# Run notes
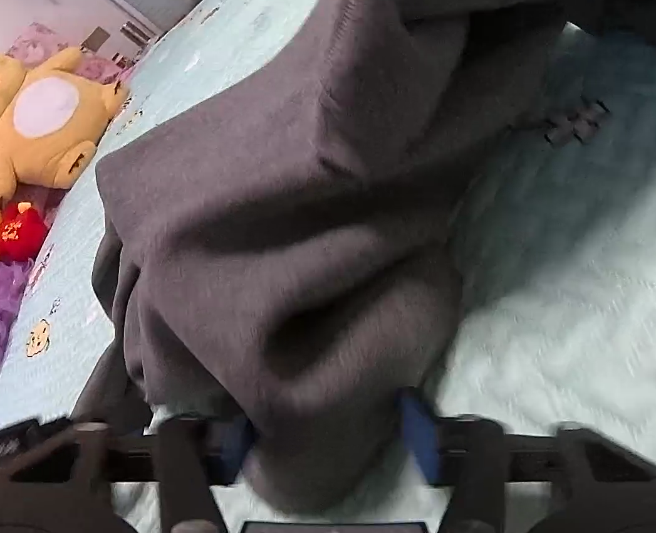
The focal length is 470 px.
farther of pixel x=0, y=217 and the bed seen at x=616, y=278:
Pixel x=0, y=217
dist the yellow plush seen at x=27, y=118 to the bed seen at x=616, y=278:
143.5 cm
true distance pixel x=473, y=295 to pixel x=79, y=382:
42.8 cm
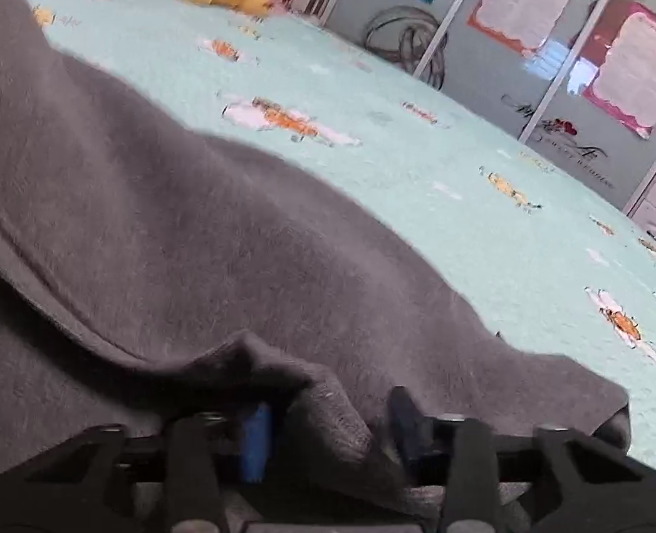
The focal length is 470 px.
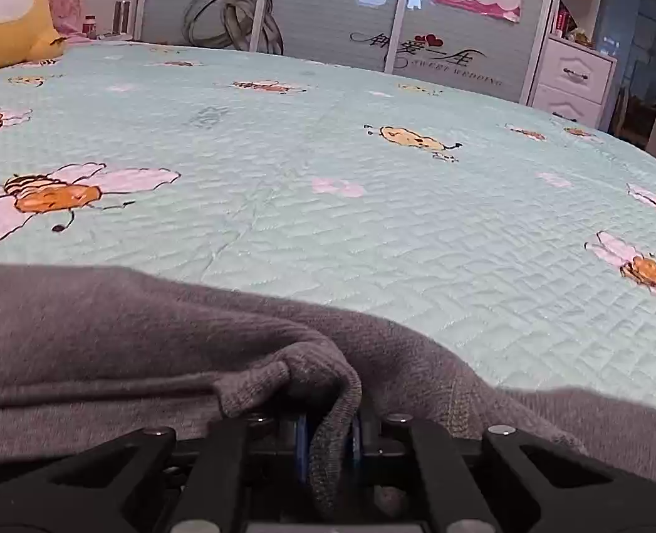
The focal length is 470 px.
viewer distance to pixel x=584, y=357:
23.1 cm
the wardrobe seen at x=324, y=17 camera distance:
200.6 cm
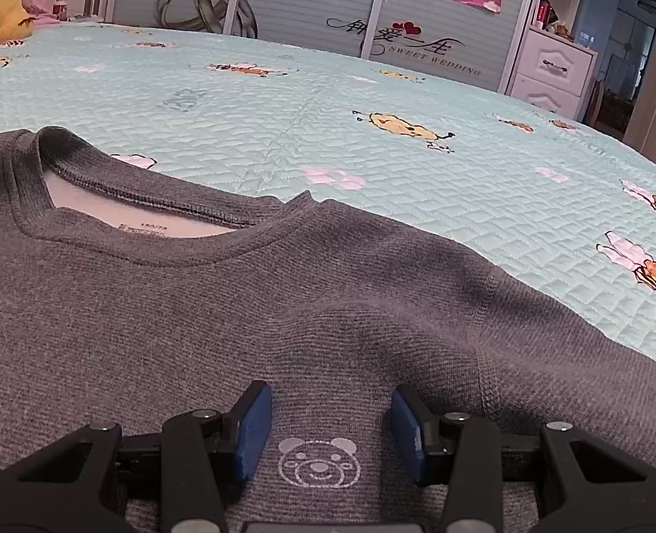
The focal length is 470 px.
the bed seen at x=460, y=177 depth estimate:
43.1 cm
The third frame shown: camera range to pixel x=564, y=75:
189.6 cm
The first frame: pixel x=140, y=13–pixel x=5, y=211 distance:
170.6 cm
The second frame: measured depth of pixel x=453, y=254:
45.8 cm
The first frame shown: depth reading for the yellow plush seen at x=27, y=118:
110.6 cm
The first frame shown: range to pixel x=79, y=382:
43.9 cm
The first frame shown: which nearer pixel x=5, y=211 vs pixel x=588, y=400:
Pixel x=588, y=400
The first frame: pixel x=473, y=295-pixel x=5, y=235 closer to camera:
Pixel x=473, y=295
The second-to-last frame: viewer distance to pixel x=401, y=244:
31.8 cm
